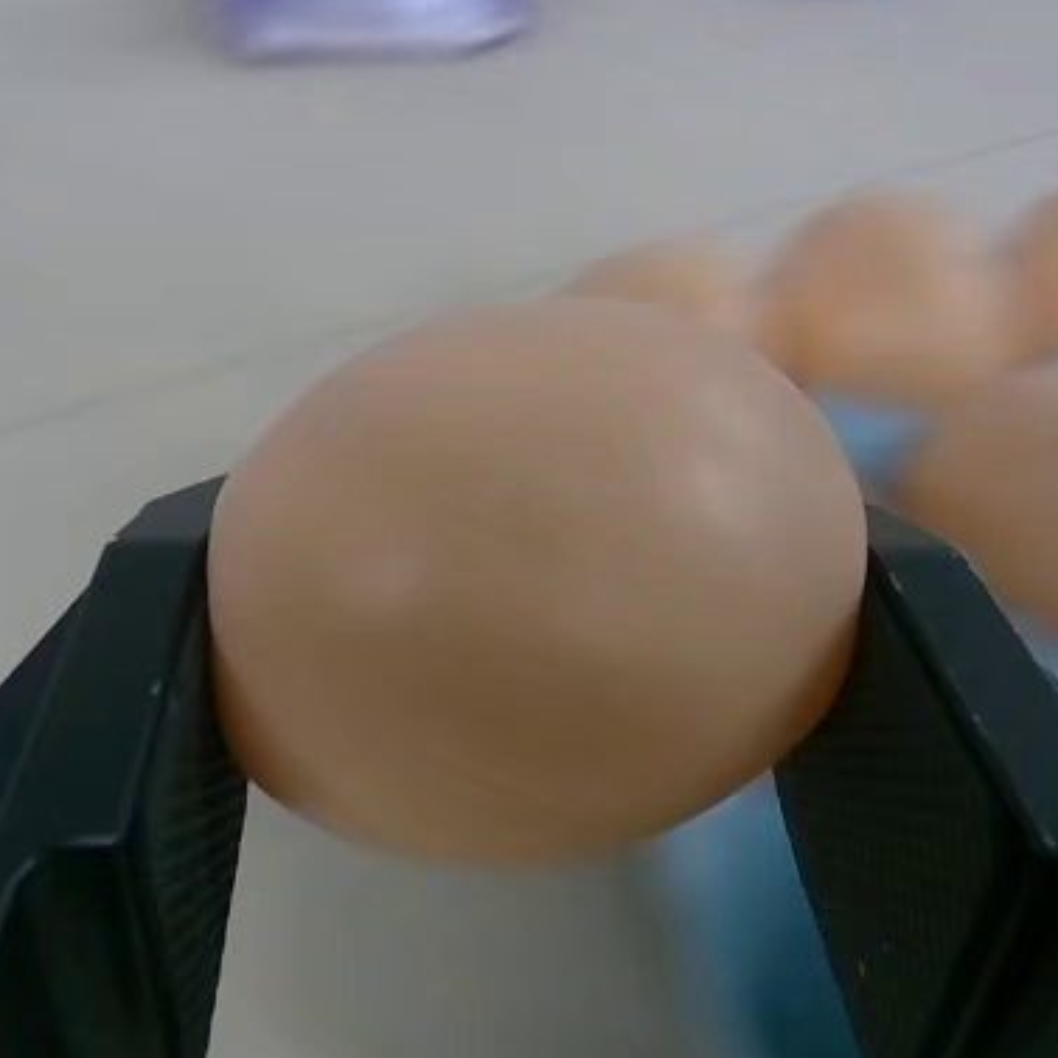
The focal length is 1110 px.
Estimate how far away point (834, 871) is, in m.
0.076
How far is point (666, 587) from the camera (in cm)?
6.7
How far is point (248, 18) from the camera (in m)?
0.365
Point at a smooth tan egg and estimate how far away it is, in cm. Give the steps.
Pixel: (534, 565)
Edges: (211, 611), (862, 550)
Size in the image = √((862 − 211)² + (611 − 550)²) = 654 px
True size ≈ 4.3 cm
Distance = focal length × true size / size in the image = 1110 × 4.3 / 654 = 7.3 cm
